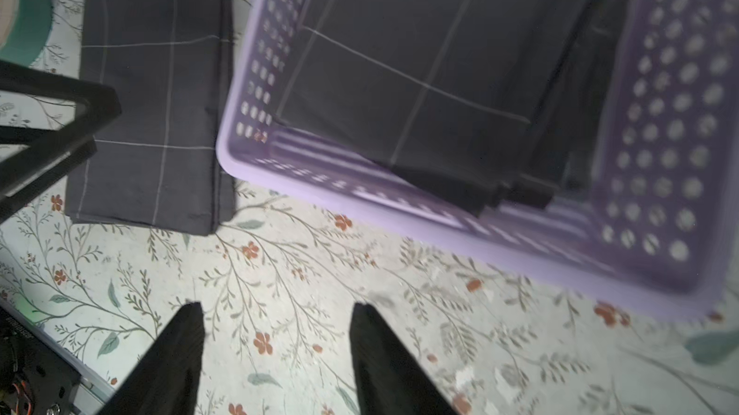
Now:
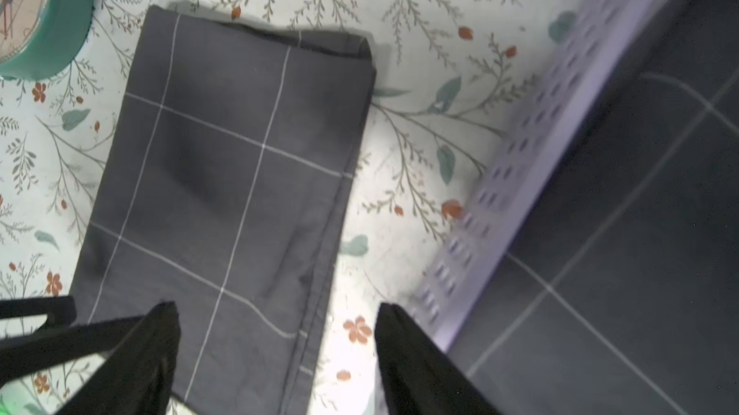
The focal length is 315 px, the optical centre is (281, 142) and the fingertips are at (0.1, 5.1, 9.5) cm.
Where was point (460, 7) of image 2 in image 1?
out of view
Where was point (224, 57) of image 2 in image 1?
[139, 0]
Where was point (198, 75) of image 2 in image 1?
[124, 16]
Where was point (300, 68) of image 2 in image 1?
out of view
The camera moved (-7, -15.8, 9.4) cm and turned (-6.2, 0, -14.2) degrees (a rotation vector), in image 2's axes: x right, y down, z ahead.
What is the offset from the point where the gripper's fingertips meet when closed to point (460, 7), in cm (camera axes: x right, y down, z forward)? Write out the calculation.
Match in image 1: out of view, so can't triangulate
Depth: about 20.0 cm
Right of the camera: about 11.4 cm
Down from the camera: about -8.1 cm
From the fingertips = (right, down, depth) - fingertips = (11.4, -8.1, 20.0) - (0.1, 5.1, 9.5) = (11.3, -13.2, 10.5) cm
If I closed now, would that point be between the fingertips? no
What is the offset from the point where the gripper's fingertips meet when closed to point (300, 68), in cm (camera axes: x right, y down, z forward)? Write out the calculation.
Match in image 1: out of view, so can't triangulate
Depth: about 22.0 cm
Right of the camera: about 1.3 cm
Down from the camera: about -4.8 cm
From the fingertips = (right, down, depth) - fingertips = (1.3, -4.8, 22.0) - (0.1, 5.1, 9.5) = (1.2, -9.9, 12.5) cm
If I closed now, would that point be between the fingertips? no
